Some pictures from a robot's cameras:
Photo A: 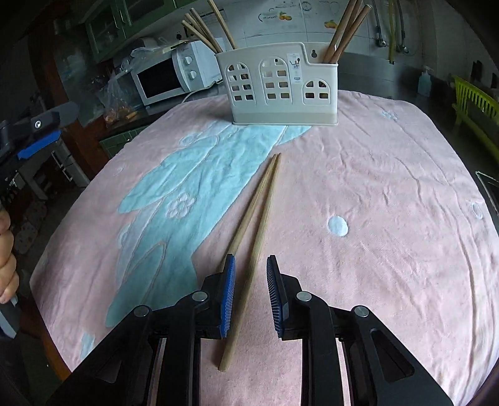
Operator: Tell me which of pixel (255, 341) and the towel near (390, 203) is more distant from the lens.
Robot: the towel near (390, 203)
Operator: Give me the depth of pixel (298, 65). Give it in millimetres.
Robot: approximately 214 mm
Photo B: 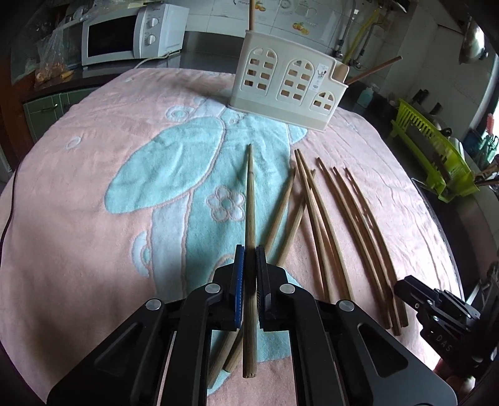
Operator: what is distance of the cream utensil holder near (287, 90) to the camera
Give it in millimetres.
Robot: approximately 277 mm
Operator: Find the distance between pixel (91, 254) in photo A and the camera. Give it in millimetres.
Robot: approximately 195 mm
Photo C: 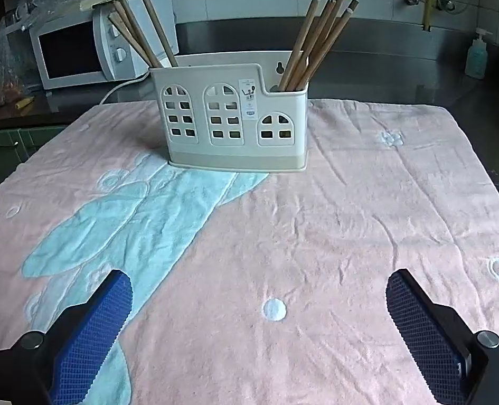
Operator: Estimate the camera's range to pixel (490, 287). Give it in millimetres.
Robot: approximately 240 mm
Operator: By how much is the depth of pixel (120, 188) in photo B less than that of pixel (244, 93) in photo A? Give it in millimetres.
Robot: 128 mm
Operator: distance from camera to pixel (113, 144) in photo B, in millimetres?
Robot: approximately 185 mm
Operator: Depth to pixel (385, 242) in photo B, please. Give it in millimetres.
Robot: approximately 201 mm
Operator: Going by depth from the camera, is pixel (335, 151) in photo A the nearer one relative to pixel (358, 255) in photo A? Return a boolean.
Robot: false
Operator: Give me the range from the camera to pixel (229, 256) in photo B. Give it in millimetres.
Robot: approximately 148 mm
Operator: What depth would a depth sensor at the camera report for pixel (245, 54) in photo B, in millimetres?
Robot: approximately 233 mm
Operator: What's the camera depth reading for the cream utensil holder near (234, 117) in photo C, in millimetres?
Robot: approximately 384 mm
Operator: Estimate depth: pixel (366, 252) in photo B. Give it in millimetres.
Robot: approximately 178 mm
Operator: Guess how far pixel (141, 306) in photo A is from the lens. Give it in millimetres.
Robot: approximately 66 mm
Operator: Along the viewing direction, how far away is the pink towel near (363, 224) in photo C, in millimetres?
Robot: approximately 329 mm
